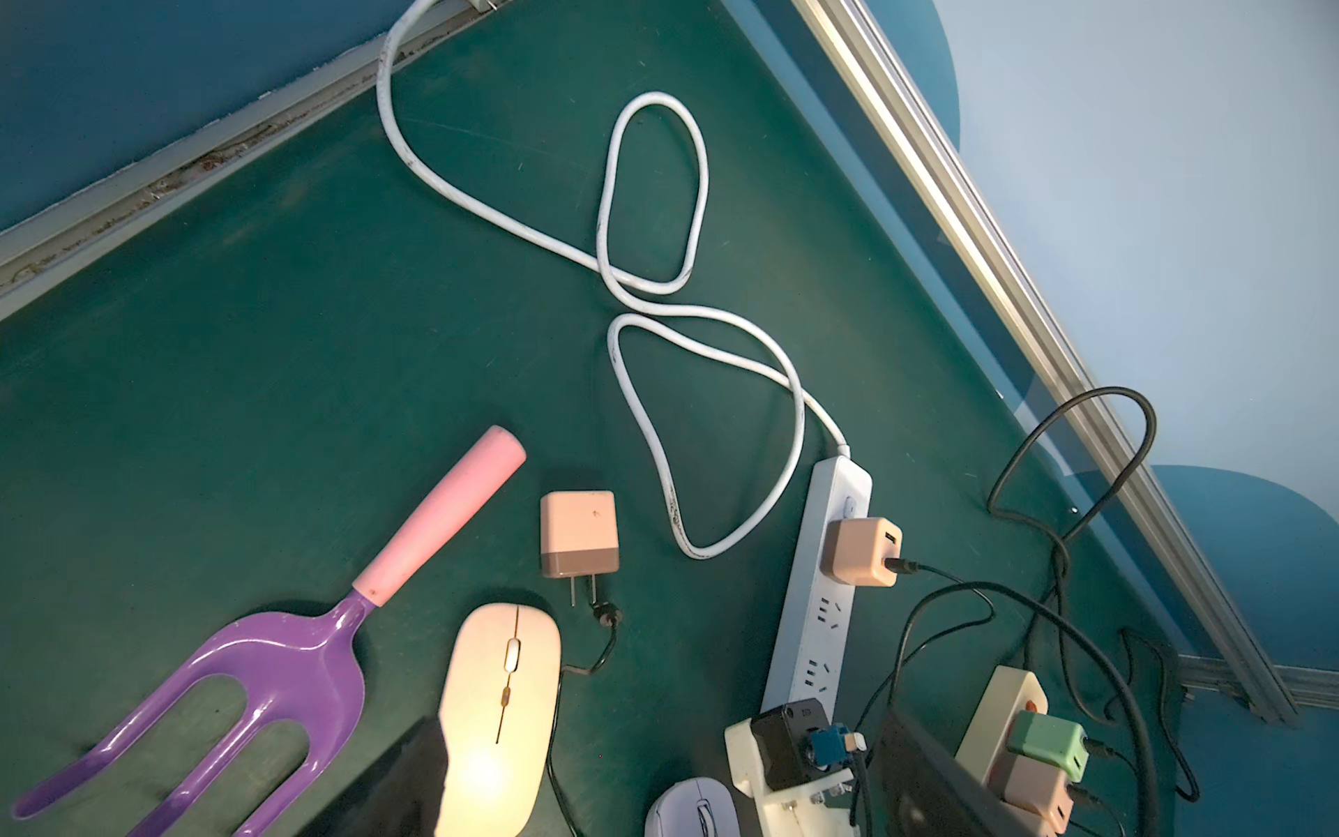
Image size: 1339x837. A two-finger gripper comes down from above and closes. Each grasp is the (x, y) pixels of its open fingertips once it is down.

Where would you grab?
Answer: [[520, 537], [622, 529]]

